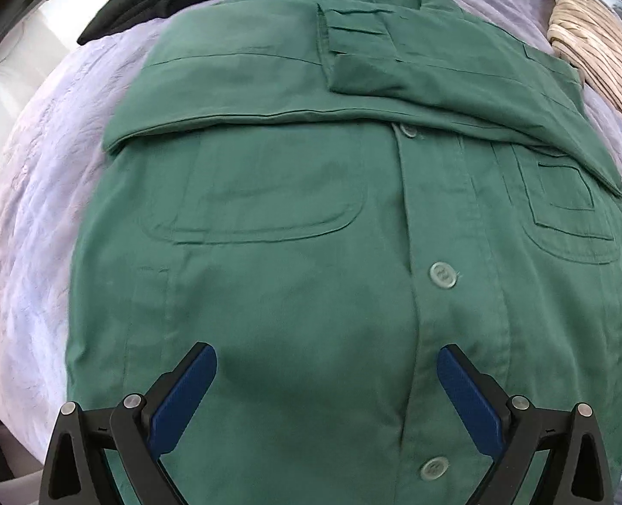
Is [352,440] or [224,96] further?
[224,96]

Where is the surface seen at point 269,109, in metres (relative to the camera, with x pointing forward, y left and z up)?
(0.172, 0.031, 0.104)

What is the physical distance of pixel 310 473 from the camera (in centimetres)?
10.0

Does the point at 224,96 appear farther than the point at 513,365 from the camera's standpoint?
Yes

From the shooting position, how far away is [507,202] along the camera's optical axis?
0.493 feet

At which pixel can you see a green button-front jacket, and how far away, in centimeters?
[306, 285], 13.8 centimeters

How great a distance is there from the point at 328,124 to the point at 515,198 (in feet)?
0.487

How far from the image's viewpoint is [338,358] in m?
0.122

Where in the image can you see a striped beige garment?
(611, 74)

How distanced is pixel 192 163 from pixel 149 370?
0.449 ft

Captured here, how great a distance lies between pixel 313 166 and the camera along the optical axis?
15.9 cm

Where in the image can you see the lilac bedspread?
(26, 242)

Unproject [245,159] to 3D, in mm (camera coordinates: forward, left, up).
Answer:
(162, 42, 60)

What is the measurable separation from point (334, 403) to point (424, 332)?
0.057 meters

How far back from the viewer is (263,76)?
18.6 cm

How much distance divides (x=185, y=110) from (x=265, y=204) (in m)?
0.119

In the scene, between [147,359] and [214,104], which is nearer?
[147,359]

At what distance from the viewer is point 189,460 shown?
4.08 inches

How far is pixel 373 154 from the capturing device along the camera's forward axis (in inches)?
6.37

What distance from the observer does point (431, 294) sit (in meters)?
0.129
